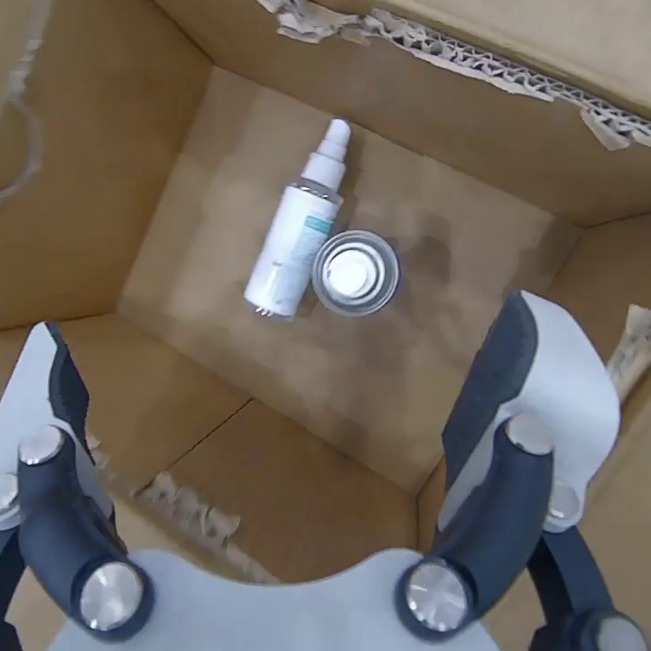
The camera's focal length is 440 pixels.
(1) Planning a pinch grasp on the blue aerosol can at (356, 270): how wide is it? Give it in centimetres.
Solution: Approximately 5.6 centimetres.
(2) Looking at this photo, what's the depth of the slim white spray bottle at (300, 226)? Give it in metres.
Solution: Estimated at 0.292 metres.
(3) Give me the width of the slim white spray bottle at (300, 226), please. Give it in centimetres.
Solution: Probably around 4.0 centimetres.
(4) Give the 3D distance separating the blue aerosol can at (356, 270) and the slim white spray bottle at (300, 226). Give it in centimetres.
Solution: It's about 4.8 centimetres.
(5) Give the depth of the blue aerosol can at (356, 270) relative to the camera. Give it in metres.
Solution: Maybe 0.280 metres.
